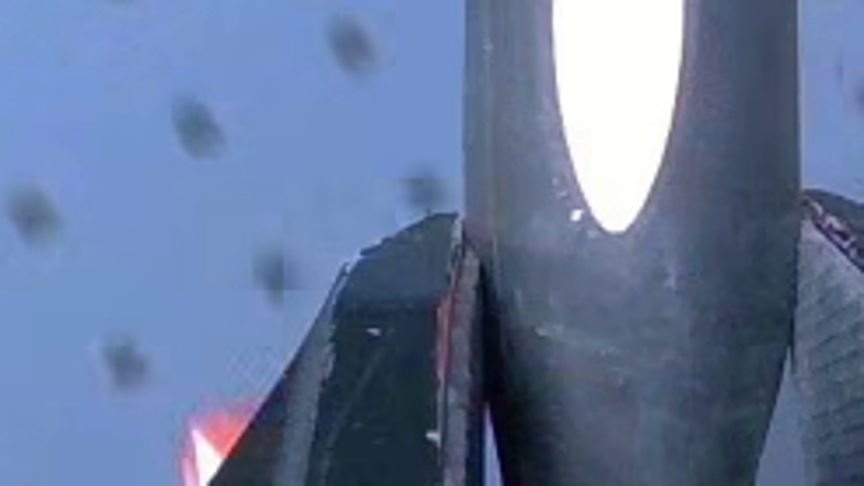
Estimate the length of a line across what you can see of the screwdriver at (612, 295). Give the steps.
Actual span ≈ 2.0 cm
Opposite edges: (487, 295), (792, 295)
Apparent span = 792 - 487 = 305 px
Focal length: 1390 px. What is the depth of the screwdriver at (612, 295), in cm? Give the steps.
Distance = focal length * actual span / apparent span = 1390 * 2.0 / 305 = 9.1 cm
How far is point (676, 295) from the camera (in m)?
0.09
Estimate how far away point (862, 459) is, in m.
0.08
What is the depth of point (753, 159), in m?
0.09
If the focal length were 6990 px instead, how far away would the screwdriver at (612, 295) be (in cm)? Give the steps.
Distance = focal length * actual span / apparent span = 6990 * 2.0 / 305 = 45.8 cm
